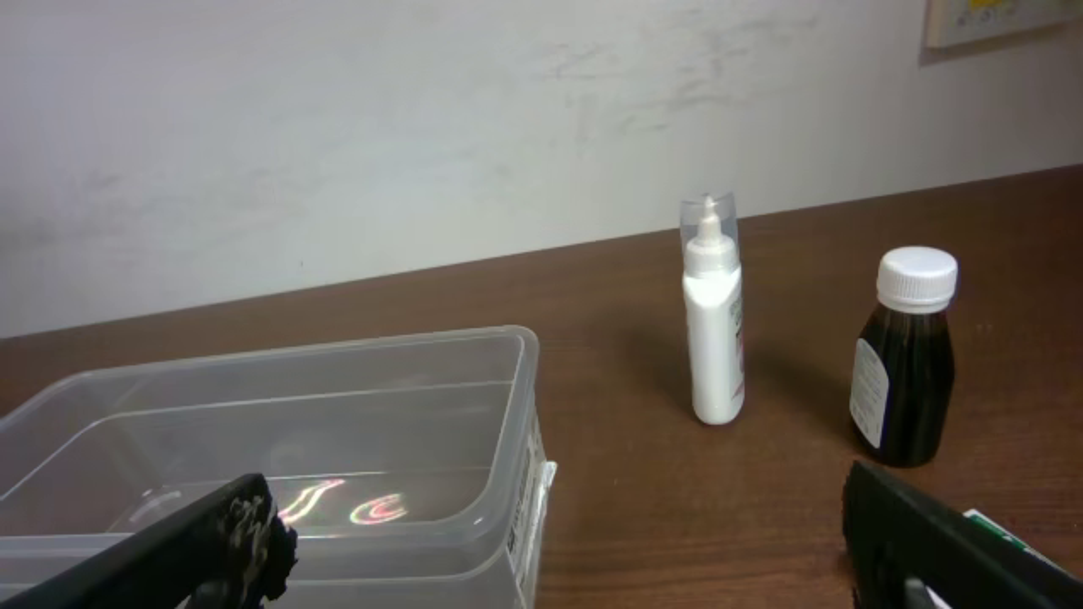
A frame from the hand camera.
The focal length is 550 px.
From the camera, which is not to the right of the other, the white bottle at column 713, row 264 or the white cap at column 919, row 269?
the white bottle
If a pan meant to centre the dark bottle at column 904, row 361 went the right way but far too far, which edge of the view would the dark bottle at column 904, row 361 drift toward, left or right?
left
For an arm entering from the left edge of the camera's view, which of the dark bottle at column 904, row 361 or the white bottle at column 713, row 264 is first in line?
the white bottle
